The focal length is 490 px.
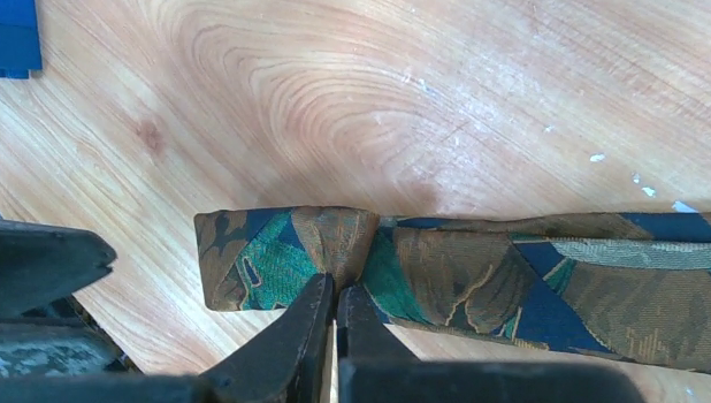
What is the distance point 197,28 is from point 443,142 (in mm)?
107

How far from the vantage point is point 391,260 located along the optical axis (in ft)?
0.497

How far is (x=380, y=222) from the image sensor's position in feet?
0.533

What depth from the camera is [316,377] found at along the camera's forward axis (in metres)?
0.084

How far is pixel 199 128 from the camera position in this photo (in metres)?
0.201

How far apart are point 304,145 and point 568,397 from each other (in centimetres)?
15.4

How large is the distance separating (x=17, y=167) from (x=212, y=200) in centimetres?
14.4

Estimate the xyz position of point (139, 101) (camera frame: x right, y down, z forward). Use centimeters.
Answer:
(-9.3, -4.3, 21.5)

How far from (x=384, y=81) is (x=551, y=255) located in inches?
2.90

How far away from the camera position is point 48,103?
0.808ft

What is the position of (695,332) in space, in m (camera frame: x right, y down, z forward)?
(0.082, 0.032, 0.116)

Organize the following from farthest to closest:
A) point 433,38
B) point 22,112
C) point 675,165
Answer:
point 22,112 → point 433,38 → point 675,165

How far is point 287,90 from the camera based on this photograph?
6.99 inches

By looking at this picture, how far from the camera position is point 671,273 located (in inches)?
4.64

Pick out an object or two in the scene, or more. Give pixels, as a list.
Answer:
- tie (611, 282)

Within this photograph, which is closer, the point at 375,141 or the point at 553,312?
the point at 553,312

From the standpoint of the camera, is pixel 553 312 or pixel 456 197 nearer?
pixel 553 312

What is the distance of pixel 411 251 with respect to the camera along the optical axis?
14.8 cm
